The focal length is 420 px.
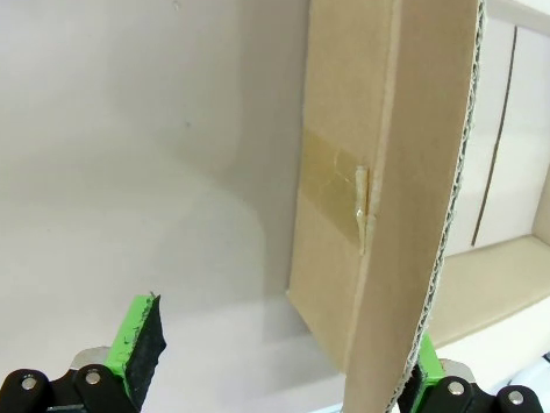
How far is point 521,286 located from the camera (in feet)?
1.057

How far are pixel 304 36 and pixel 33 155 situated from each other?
17.4cm

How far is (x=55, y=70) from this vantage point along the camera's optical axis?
0.195 m

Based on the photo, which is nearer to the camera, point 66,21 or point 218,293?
point 66,21

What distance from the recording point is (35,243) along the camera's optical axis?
8.60 inches

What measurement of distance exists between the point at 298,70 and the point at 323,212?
0.091 m

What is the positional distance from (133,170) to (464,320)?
0.835 ft

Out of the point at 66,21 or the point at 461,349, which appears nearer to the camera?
the point at 66,21

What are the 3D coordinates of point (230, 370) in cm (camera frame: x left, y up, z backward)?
(3.4, -12.9, -31.2)

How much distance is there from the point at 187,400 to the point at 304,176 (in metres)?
0.198

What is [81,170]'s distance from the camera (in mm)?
218

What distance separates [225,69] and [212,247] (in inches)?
4.43

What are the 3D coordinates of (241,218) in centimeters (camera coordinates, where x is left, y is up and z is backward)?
(2.2, -0.7, -27.1)

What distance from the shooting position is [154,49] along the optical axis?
21.4cm

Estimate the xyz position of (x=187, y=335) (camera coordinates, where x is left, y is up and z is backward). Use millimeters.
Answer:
(62, -92, -284)

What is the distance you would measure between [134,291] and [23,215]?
86mm

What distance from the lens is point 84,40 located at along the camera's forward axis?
0.196 m

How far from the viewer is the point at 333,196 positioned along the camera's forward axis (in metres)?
0.222

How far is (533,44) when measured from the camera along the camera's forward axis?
0.315 meters

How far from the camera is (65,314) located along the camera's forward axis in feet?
0.786

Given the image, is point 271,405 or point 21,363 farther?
point 271,405
